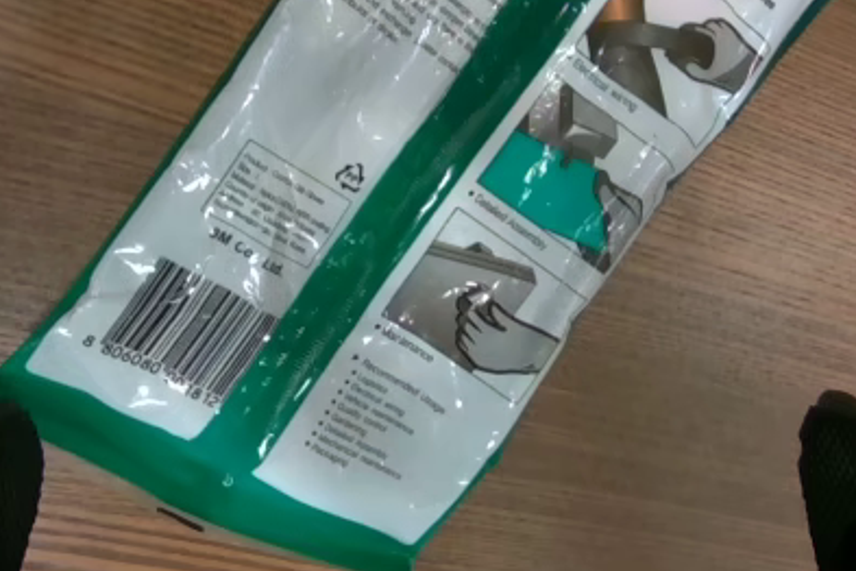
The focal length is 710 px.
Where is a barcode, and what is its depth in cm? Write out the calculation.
Pixel: (188, 334)
Edge pixels: (129, 302), (249, 362)
Size in pixels = sqrt((249 - 129)^2 + (362 - 302)^2) = 134 px
Physical size: about 3.6 cm
Depth = focal length * physical size / size in pixels = 710 * 3.6 / 134 = 19.1 cm
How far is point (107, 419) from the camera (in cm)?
19.2
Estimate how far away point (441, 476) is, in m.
0.22
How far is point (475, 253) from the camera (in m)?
0.21
